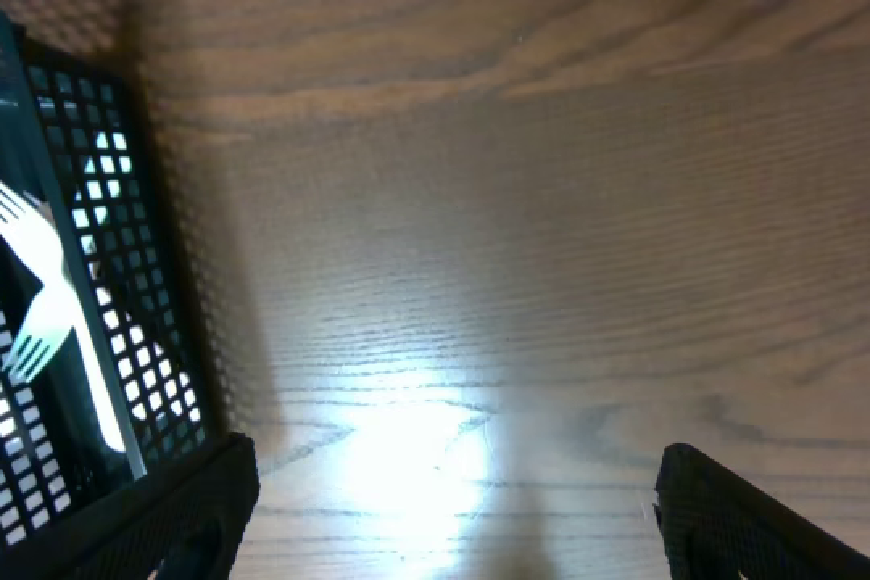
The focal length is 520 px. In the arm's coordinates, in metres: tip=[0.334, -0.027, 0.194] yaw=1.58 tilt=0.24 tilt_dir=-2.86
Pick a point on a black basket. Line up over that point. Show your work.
Black basket: at (44, 131)
Spot straight below the gripper: (477, 276)
Gap right in the image ≈ -0.179 m
Gap up in the image ≈ 0.073 m
Image right, in the arm's axes = (cos(yaw), sin(yaw)) = (cos(1.58), sin(1.58)) = (-0.009, 1.000)
Image up, in the arm's axes = (-sin(yaw), cos(yaw)) = (-1.000, -0.009)
Move = gap right * image right + gap up * image up = -0.179 * (-0.009, 1.000) + 0.073 * (-1.000, -0.009) = (-0.071, -0.180) m
New position = tip + move = (0.334, -0.027) + (-0.071, -0.180) = (0.263, -0.207) m
Length of the move = sqrt((-0.071)^2 + (-0.180)^2) = 0.193 m
Lined up already (within 0.02 m)? 0.193 >= 0.02, so no
